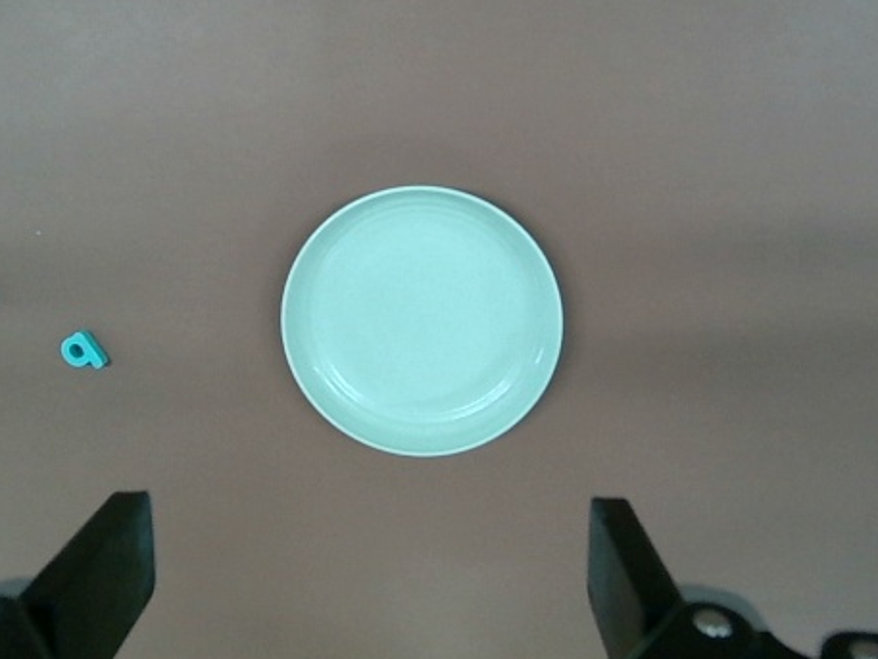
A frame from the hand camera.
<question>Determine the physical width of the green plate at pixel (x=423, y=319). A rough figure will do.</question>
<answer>20 cm</answer>
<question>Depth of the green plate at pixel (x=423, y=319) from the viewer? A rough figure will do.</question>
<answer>54 cm</answer>
